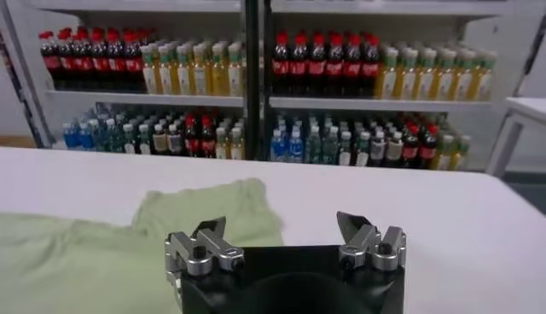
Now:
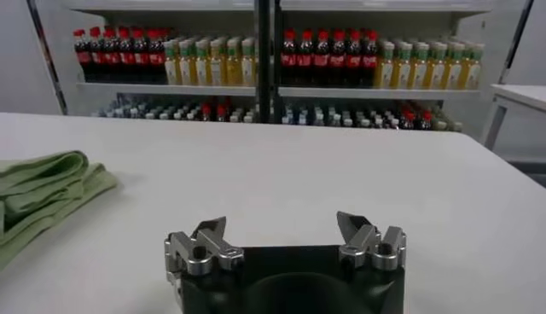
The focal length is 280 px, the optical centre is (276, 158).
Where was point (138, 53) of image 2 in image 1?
[113, 58]
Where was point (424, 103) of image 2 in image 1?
[429, 114]
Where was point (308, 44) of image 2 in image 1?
[302, 50]
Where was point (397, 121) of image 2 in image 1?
[399, 135]
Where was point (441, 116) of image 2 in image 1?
[447, 128]
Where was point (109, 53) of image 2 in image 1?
[80, 58]
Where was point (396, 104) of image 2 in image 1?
[398, 115]
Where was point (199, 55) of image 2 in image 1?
[181, 62]
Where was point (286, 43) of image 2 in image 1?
[277, 49]
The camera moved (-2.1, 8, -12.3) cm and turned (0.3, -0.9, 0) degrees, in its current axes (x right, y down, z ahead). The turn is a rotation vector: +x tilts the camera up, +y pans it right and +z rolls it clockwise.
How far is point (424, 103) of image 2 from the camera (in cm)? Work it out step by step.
Match in image 1: (429, 114)
Lens distortion: small
Without the rotation = (429, 114) rotated by (-0.3, 0.9, 0) degrees = (435, 115)
Parallax in y = 115 − 103 = 12 px
Pixels from centre = 115 − 158 = -43 px
Depth = (focal length × move down − pixels from centre × move ahead) / parallax = (280 × 8 − (-43) × (-12.3)) / 12 = (2240 − 528.9) / 12 = 1711.1 / 12 = 142.6 cm
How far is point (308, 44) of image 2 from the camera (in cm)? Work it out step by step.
Match in image 1: (302, 50)
Lens distortion: small
Without the rotation = (302, 50) rotated by (-0.3, 0.9, 0) degrees = (306, 52)
Parallax in y = 52 − 44 = 8 px, too small to triangulate
Depth by eye ≈ 123.4 cm
